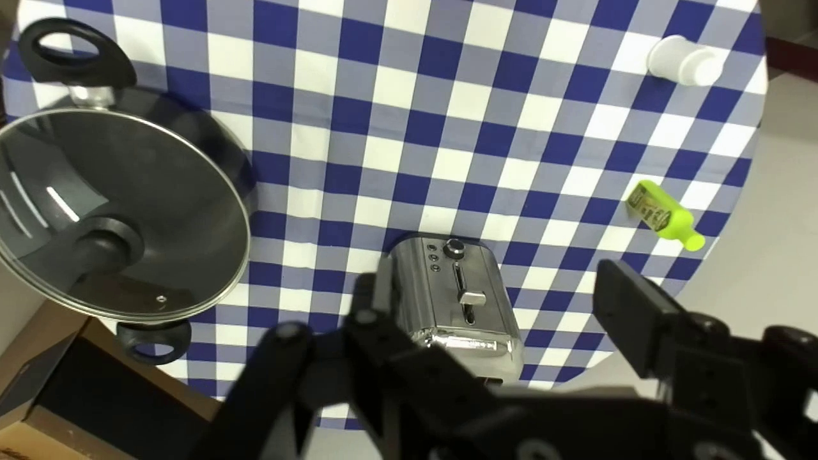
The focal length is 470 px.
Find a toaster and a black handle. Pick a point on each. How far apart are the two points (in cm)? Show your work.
Toaster: pixel (452, 307), depth ≈ 51.0 cm
Black handle: pixel (169, 334), depth ≈ 57.6 cm
Offset in the image plane ≈ 34.5 cm
Depth offset = 57.6 − 51.0 = 6.6 cm
Straight-line distance = √(offset in the image plane² + depth offset²) = √(34.5² + 6.6²) = 35.1 cm
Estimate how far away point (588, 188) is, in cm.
61.1
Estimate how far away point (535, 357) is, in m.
0.77
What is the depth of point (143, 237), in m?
0.50
